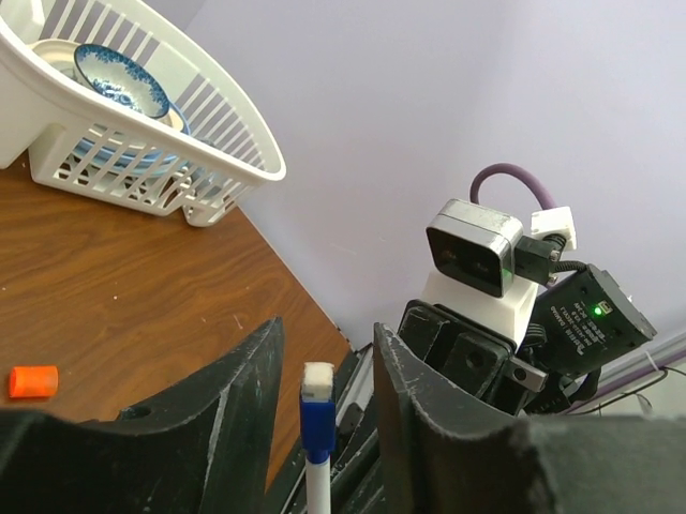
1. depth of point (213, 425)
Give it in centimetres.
About 6.9 cm.
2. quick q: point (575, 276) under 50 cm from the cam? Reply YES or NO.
YES.
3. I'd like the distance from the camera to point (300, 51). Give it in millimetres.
Its depth is about 778 mm.
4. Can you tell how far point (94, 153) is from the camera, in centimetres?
47.3 cm from the camera.
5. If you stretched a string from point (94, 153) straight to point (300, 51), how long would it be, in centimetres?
~45.3 cm
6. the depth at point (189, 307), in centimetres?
Depth: 55.8 cm.
